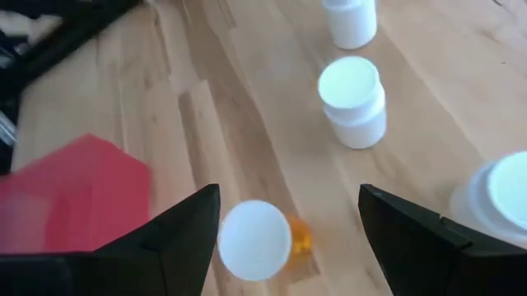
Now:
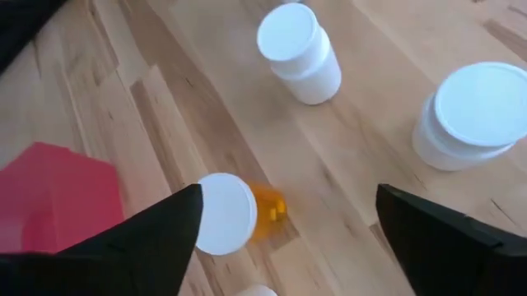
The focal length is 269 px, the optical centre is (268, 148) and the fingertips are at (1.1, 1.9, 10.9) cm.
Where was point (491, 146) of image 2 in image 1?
out of view
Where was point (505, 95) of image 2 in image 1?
out of view
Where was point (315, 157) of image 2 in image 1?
[346, 198]
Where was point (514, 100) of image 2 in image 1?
out of view
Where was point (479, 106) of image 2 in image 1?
out of view
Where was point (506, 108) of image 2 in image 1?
out of view
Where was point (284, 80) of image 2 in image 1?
[333, 123]
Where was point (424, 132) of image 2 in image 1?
[469, 204]
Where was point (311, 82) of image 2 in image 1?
[359, 131]
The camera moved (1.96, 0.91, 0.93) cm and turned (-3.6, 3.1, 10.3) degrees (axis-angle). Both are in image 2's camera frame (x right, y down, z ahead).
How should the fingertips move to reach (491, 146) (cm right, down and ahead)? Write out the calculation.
In image 1: out of view, so can't triangulate
Estimated depth ~ 10.3 cm
Right of the camera ~ 8.7 cm
Down from the camera ~ -0.1 cm
From the fingertips = (right, down, depth) - fingertips = (8.7, -0.1, 10.3) - (1.1, 1.9, 10.9) = (7.6, -2.0, -0.6) cm
Between the fingers? no
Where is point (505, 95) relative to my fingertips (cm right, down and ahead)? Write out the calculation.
In image 1: out of view, so can't triangulate
Estimated depth ~ 10.3 cm
Right of the camera = (x - centre x) * depth / focal length = (505 - 268) * 10.3 / 269 = 9.1 cm
Down from the camera = (y - centre y) * depth / focal length = (95 - 148) * 10.3 / 269 = -2.0 cm
From the fingertips = (right, down, depth) - fingertips = (9.1, -2.0, 10.3) - (1.1, 1.9, 10.9) = (8.0, -3.9, -0.6) cm
Between the fingers? no
